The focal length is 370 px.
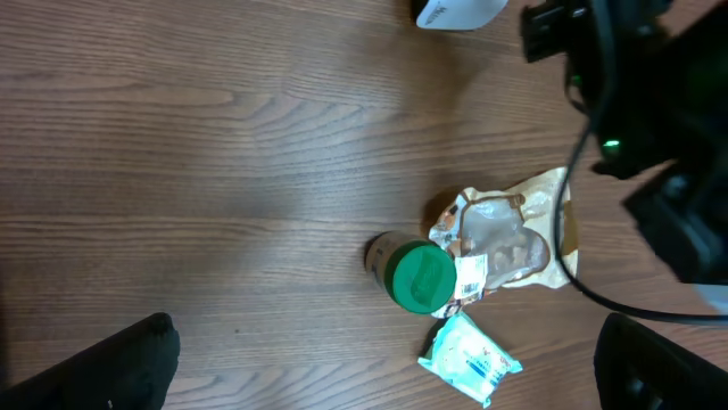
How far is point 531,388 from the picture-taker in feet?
1.625

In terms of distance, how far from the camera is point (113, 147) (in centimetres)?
33.0

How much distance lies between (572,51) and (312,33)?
240 millimetres

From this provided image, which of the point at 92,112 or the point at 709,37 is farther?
the point at 92,112

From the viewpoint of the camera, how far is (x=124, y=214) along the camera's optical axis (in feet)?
1.106

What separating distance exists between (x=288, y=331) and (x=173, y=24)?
1.047ft

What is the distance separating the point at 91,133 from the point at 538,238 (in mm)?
477

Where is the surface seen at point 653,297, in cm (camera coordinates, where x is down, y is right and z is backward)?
(13.8, 43.3, -55.1)

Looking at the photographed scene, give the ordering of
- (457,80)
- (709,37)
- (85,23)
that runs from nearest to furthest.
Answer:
(709,37) → (85,23) → (457,80)

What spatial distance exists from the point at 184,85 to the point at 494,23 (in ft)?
1.146

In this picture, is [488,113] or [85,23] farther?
[488,113]

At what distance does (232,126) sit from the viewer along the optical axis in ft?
1.176

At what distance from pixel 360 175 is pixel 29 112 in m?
0.297

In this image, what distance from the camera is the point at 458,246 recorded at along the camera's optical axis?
41.1 cm

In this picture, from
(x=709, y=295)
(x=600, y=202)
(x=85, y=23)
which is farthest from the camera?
(x=600, y=202)

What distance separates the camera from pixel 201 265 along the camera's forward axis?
36.0 centimetres

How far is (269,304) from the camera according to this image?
38.3 cm

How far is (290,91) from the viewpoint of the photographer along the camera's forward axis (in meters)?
0.372

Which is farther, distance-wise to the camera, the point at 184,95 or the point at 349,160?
the point at 349,160

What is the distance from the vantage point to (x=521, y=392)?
0.491 metres

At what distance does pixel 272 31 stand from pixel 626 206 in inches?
13.36

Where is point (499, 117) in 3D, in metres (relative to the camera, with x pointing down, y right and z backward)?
(-0.107, 0.162, -0.447)

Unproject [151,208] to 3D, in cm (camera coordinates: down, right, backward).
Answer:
(0.3, -20.0, -34.3)
